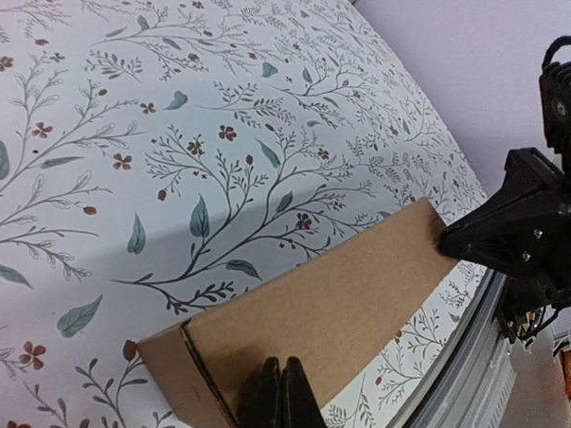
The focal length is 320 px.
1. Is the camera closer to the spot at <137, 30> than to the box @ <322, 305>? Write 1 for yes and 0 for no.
0
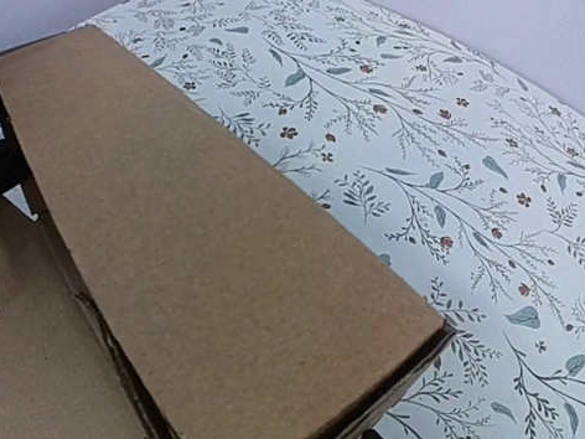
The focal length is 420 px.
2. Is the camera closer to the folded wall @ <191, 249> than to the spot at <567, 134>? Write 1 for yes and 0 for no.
1
